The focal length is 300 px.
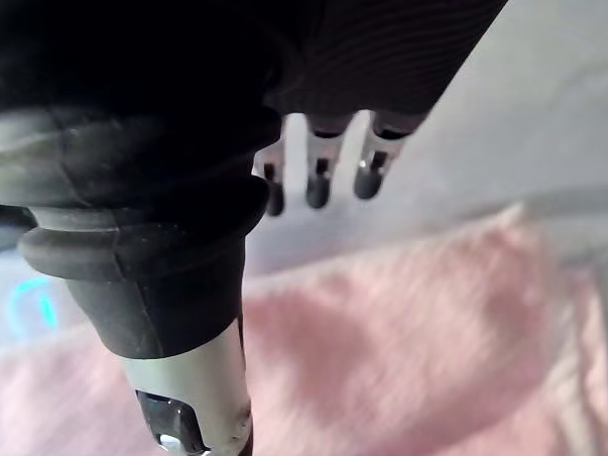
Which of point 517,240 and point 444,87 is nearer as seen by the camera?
point 444,87

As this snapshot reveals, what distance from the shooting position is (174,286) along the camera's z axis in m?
0.062

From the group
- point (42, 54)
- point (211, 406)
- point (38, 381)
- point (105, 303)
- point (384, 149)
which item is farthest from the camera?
point (38, 381)

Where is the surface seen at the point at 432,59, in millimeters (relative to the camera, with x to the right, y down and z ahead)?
(31, -41, 77)

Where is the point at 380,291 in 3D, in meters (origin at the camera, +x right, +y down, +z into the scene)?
(0.059, 0.049, 0.235)

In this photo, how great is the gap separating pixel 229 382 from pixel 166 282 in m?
0.045

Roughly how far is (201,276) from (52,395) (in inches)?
10.02

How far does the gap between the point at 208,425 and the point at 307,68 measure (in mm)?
101

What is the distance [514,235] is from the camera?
0.808ft

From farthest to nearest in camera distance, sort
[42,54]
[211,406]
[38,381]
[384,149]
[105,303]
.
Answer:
[38,381] → [384,149] → [211,406] → [105,303] → [42,54]

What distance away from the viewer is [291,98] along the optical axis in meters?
0.084

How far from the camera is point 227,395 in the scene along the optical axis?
0.091 meters

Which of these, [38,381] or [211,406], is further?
[38,381]

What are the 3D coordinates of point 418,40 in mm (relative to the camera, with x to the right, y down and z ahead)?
(25, -41, 70)

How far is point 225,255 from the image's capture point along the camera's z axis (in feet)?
0.216

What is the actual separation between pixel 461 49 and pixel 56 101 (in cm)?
8.3

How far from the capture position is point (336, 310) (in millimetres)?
232

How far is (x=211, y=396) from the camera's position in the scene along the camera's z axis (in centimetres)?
8.7

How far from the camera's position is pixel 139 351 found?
71mm

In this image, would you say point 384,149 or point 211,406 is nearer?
point 211,406

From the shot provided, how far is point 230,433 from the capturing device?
9.7cm

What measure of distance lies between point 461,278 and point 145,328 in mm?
235
